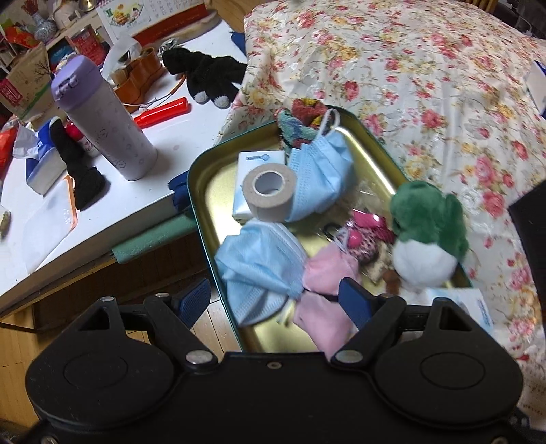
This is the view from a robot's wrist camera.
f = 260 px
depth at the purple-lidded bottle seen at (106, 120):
0.22 m.
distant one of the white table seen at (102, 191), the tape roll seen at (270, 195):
The white table.
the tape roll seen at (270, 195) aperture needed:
0.04 m.
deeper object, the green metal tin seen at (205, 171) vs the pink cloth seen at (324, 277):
The green metal tin.
